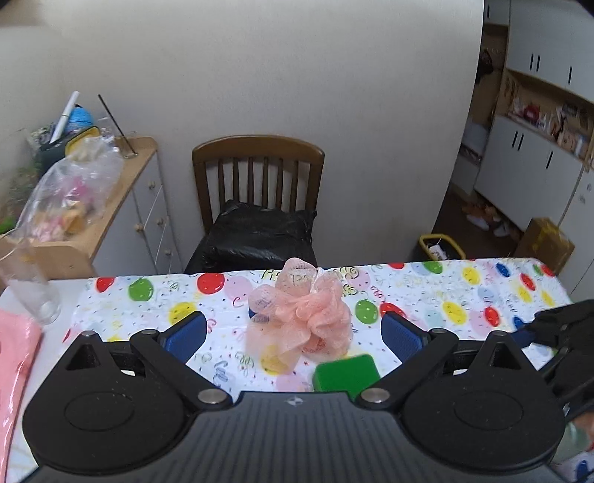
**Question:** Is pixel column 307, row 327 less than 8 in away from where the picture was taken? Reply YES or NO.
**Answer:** NO.

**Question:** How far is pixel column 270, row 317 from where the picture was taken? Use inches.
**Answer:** 12.3 in.

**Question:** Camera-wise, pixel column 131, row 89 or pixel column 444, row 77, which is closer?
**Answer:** Pixel column 131, row 89.

